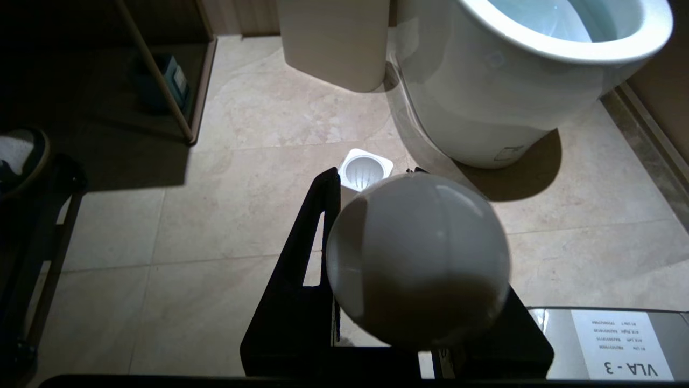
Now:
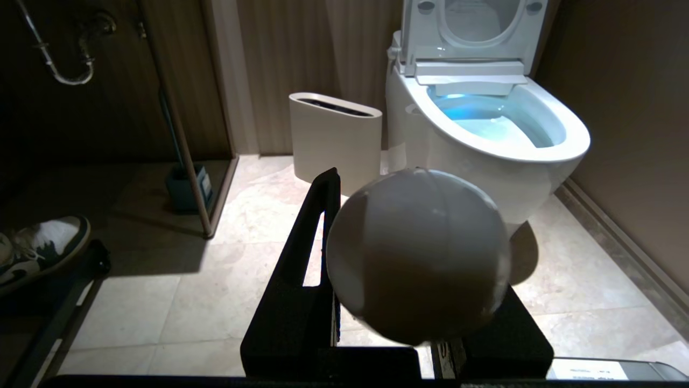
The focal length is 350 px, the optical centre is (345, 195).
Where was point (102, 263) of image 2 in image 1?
[75, 178]
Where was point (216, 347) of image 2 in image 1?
[211, 267]
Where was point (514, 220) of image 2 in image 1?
[542, 127]
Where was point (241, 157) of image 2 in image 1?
[220, 39]
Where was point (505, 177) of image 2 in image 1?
[547, 81]
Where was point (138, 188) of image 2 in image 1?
[103, 82]
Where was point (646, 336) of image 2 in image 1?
[663, 252]
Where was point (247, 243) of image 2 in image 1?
[235, 150]
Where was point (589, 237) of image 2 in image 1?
[621, 140]
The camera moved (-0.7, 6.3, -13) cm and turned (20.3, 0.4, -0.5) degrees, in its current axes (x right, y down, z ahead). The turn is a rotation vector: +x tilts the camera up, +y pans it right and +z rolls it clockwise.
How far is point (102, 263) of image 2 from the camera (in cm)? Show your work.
In image 1: (75, 178)
Lens distortion: small
Without the rotation = (75, 178) rotated by (-20.3, -0.4, 0.5) degrees = (58, 303)
Disparity in x = 58 - 102 = -44 px
Pixels from centre = 58 - 345 = -287 px
Depth = (focal length * move right - pixels from centre * move ahead) / disparity = (350 * (-0.7) - (-287) * (-13)) / (-44) = (-245 - 3731) / (-44) = -3976 / (-44) = 90.4 cm
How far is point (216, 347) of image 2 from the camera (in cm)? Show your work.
In image 1: (211, 267)
Lens distortion: small
Without the rotation = (211, 267) rotated by (-20.3, -0.4, 0.5) degrees = (186, 412)
Disparity in y = 412 - 347 = 65 px
Pixels from centre = 412 - 195 = 217 px
Depth = (focal length * move down - pixels from centre * move ahead) / disparity = (350 * 6.3 - 217 * (-13)) / 65 = (2205 - (-2821)) / 65 = 5026 / 65 = 77.3 cm
